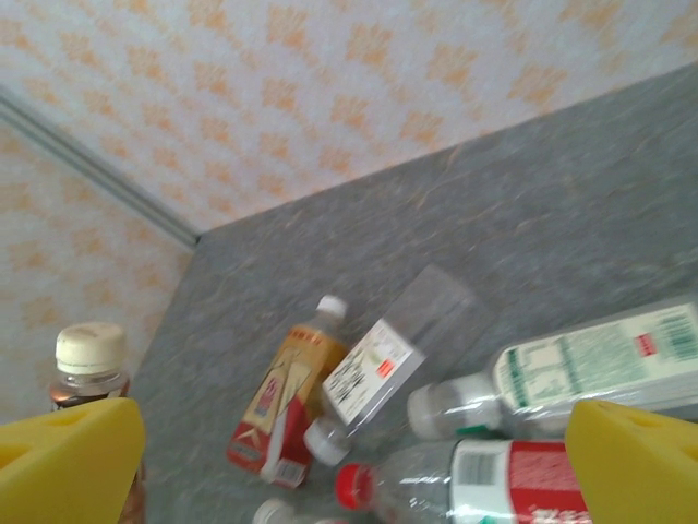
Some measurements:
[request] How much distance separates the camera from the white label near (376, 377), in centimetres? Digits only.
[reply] 35.6
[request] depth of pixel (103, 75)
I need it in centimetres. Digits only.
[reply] 60.1
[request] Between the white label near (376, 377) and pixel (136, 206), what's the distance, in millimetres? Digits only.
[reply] 671
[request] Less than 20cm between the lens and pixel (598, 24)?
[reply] nope
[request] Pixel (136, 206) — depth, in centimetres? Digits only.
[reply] 82.2
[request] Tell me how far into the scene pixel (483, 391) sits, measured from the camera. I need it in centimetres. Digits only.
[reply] 29.6
